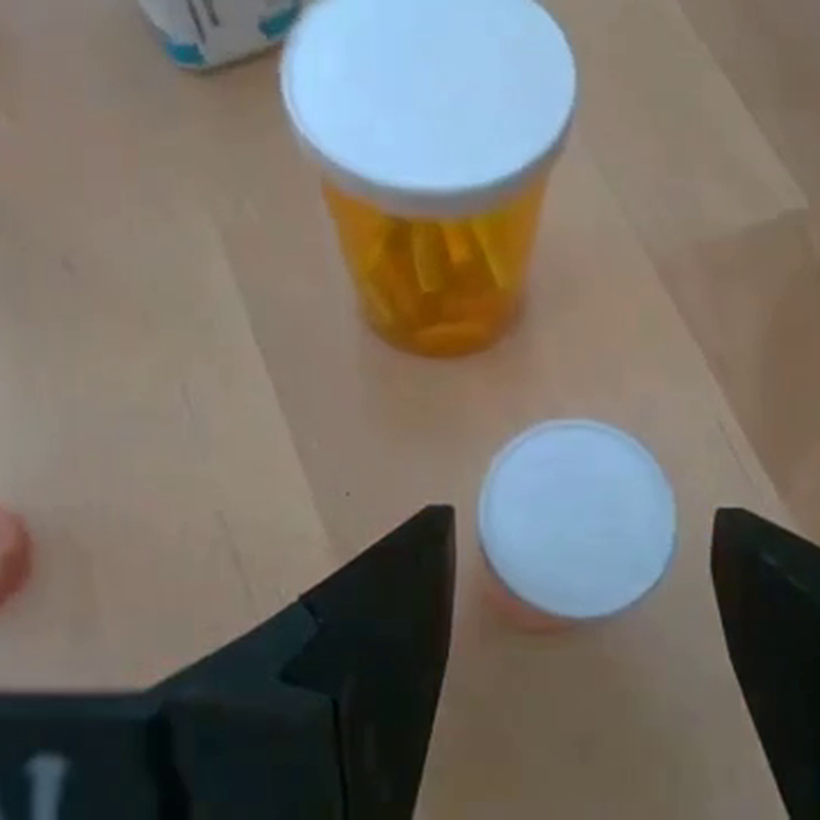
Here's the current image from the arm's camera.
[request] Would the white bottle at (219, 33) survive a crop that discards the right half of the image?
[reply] Yes.
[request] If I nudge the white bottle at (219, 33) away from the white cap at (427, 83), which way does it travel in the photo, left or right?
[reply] Left.
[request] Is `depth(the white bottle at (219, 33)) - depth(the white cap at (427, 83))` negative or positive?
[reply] Positive.
